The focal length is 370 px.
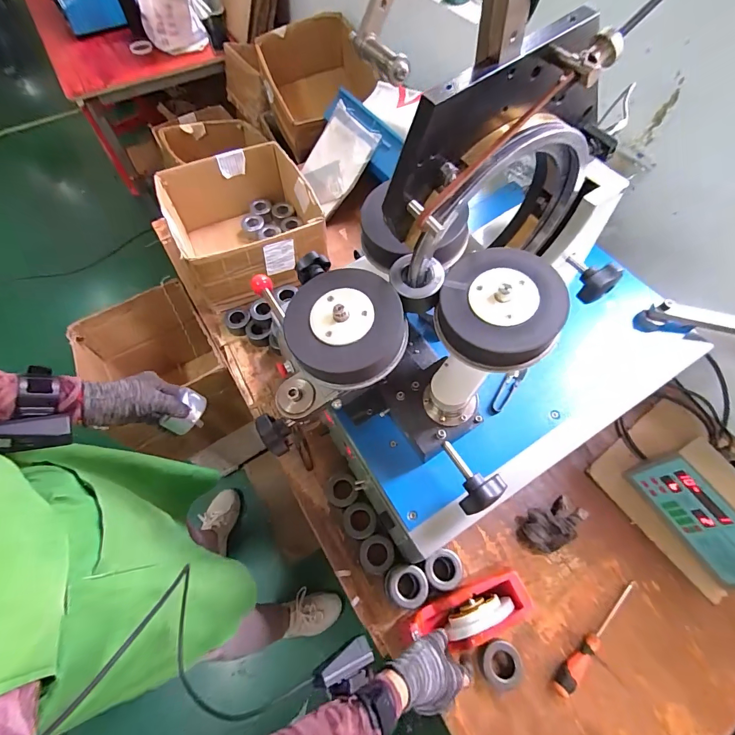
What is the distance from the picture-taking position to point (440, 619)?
59.2cm

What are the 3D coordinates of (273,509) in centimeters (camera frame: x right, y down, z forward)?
(-32.1, 48.4, 127.4)

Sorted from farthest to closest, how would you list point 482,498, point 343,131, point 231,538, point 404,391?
point 231,538 → point 343,131 → point 404,391 → point 482,498

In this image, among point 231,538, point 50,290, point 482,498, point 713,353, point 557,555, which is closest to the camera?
point 482,498

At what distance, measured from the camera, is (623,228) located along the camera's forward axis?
2.511 ft

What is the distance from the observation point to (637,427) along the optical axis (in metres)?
0.78

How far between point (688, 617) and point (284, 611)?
92.7cm

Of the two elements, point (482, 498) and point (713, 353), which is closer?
point (482, 498)

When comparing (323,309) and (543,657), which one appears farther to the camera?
(543,657)

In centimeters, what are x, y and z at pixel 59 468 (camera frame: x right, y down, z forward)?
(-36.7, 12.0, 44.7)

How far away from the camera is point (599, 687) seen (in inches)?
23.03

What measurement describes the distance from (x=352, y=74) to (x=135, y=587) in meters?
1.56

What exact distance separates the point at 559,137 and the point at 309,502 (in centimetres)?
66.7

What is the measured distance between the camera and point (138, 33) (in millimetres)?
1427

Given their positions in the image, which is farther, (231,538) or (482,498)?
(231,538)

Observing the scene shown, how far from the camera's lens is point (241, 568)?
2.553 ft

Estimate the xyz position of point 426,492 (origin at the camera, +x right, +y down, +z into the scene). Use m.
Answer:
(0.085, 0.179, 0.537)

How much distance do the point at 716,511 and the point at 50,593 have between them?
0.86 meters

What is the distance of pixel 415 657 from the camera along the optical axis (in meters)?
0.47

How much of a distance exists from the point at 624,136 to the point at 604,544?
2.488 feet

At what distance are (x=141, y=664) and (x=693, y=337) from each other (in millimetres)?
917

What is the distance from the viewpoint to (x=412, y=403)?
0.53 meters

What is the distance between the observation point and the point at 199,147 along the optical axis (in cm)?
133.8
